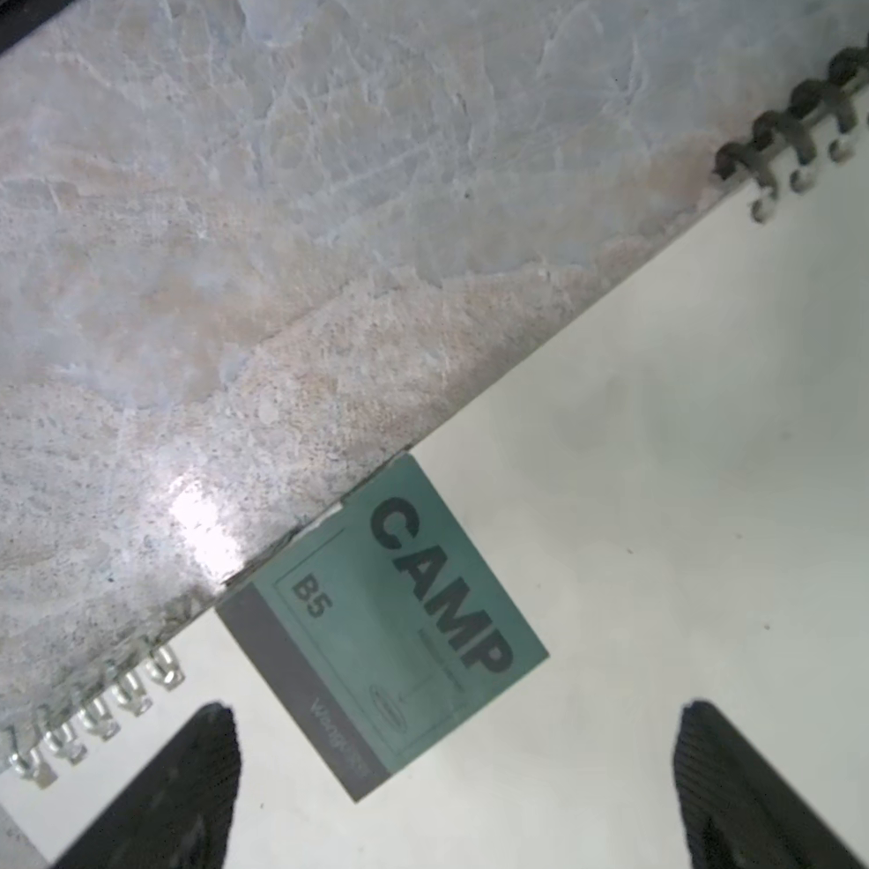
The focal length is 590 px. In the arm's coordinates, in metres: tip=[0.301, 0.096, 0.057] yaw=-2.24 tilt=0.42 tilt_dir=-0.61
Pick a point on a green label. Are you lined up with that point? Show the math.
Green label: pixel (379, 626)
Going straight down, the gripper lands at: (460, 597)
Offset right in the image: about -0.020 m
Offset up in the image: about -0.007 m
Image right, in the arm's axes = (cos(yaw), sin(yaw)) = (cos(-2.24), sin(-2.24)) = (-0.620, -0.784)
Image up, in the arm's axes = (-sin(yaw), cos(yaw)) = (0.784, -0.620)
Move = offset right * image right + offset up * image up = -0.020 * (-0.620, -0.784) + (-0.007) * (0.784, -0.620) = (0.007, 0.020) m
Target = tip + move = (0.301, 0.096) + (0.007, 0.020) = (0.308, 0.116) m
Distance to move = sqrt(0.007^2 + 0.020^2) = 0.021 m
Lined up (within 0.02 m)? 0.021 >= 0.02, so no
